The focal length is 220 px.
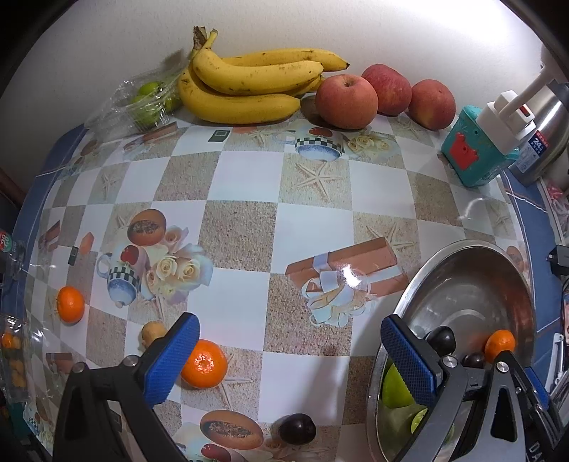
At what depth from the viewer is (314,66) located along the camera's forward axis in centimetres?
18.0

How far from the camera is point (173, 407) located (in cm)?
13.1

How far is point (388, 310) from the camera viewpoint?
159 millimetres

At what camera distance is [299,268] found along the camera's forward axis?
17.0cm

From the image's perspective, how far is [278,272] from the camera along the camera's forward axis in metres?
0.169

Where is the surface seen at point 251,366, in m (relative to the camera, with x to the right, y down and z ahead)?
(-0.028, 0.088, 0.147)

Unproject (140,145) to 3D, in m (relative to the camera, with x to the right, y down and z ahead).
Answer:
(-0.203, -0.144, 0.224)

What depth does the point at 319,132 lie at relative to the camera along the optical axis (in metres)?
0.220

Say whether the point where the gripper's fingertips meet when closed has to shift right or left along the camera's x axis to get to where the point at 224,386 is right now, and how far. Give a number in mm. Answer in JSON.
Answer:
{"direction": "left", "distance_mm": 49}

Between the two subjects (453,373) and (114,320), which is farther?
(114,320)

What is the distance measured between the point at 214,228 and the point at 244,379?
12.7cm

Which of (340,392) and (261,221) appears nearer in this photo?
(340,392)

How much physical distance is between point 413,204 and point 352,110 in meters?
0.116

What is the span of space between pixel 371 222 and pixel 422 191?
0.079 metres

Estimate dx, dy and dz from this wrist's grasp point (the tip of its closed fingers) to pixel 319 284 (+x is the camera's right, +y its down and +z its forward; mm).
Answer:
(25, -9, 35)

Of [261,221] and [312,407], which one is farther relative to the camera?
[261,221]

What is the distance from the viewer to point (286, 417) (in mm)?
124

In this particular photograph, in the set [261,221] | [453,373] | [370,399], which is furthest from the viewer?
[261,221]

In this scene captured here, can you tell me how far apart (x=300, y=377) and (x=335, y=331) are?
45 mm

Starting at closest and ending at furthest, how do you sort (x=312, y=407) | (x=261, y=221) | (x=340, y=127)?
(x=312, y=407), (x=261, y=221), (x=340, y=127)

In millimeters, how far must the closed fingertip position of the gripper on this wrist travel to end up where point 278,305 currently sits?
32

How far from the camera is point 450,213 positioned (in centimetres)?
18.7

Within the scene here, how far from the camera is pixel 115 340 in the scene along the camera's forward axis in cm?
14.8

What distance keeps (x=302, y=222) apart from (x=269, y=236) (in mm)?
30

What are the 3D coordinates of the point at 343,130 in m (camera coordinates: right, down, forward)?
(0.064, -0.140, 0.223)

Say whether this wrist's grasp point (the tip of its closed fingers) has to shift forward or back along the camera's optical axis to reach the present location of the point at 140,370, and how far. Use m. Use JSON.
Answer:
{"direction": "back", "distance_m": 0.073}

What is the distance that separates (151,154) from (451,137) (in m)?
0.378
